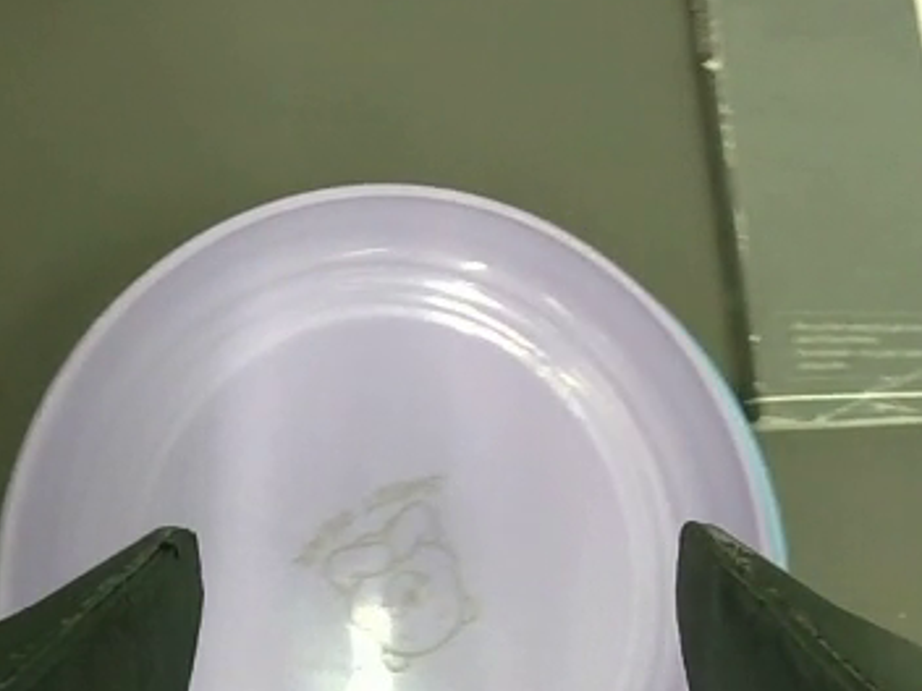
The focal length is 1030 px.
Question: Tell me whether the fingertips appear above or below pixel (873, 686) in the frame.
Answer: Above.

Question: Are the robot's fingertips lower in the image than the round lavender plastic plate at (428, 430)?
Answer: Yes.

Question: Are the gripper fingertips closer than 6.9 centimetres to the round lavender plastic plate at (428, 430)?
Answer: No.

